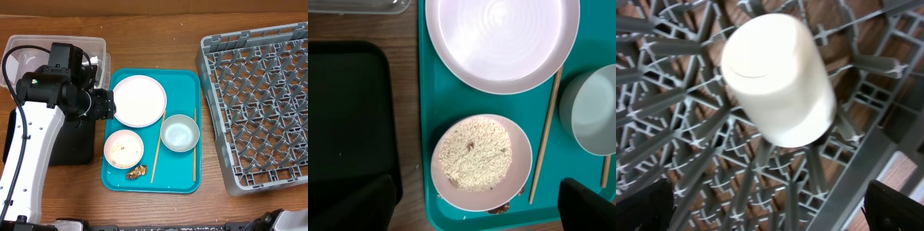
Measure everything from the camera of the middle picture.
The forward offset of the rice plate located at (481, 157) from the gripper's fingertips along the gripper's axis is 16.1cm.
